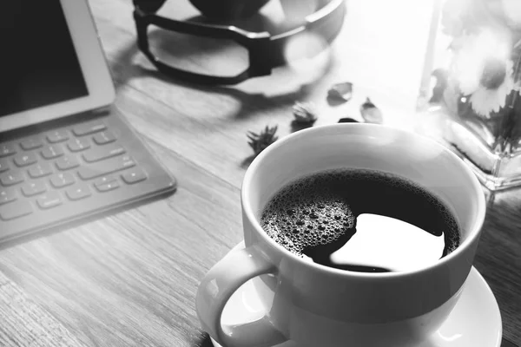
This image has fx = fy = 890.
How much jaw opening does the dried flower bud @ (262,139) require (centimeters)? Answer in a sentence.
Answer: The estimated width of the dried flower bud @ (262,139) is 1.6 cm.
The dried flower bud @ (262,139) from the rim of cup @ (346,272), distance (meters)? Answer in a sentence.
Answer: The dried flower bud @ (262,139) and the rim of cup @ (346,272) are 0.172 m apart.
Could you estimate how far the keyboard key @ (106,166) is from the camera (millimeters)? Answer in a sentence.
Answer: The keyboard key @ (106,166) lies at roughly 467 mm from the camera.
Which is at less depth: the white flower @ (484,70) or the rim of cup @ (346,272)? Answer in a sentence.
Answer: The nearer to the camera, of the white flower @ (484,70) and the rim of cup @ (346,272), is the rim of cup.
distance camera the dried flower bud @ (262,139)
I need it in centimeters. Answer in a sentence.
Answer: In this image, the depth of the dried flower bud @ (262,139) is roughly 47.8 cm.
